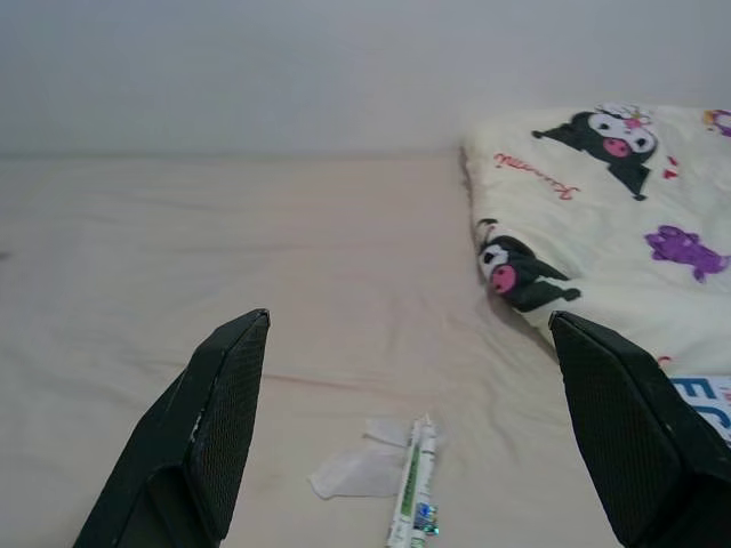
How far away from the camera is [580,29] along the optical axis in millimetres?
856

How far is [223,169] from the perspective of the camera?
982 mm

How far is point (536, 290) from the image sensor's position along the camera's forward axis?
0.569 m

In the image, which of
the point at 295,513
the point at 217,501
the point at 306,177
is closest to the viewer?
the point at 217,501

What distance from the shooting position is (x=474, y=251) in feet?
2.424

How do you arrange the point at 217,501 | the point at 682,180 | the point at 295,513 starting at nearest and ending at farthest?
the point at 217,501 → the point at 295,513 → the point at 682,180

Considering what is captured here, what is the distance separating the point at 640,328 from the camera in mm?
497

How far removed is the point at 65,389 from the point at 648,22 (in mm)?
1101

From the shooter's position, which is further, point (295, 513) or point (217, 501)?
point (295, 513)

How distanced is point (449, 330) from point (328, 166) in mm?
502

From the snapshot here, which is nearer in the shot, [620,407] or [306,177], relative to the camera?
[620,407]

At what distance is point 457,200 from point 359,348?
15.07 inches

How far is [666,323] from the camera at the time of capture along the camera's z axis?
19.43 inches

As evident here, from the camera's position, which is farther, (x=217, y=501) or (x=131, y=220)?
(x=131, y=220)

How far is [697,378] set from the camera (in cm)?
46.5

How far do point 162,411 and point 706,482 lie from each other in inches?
3.14

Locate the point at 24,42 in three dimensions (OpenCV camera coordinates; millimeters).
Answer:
(-664, -435, 902)

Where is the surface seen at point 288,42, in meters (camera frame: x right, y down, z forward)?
(-0.149, -0.426, 0.882)

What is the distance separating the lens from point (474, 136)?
873 mm

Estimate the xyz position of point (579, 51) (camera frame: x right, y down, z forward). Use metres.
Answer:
(0.403, -0.407, 0.878)

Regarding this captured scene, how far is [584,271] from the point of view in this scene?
0.609 m

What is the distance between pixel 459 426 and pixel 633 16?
809mm

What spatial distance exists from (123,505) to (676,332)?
559 millimetres
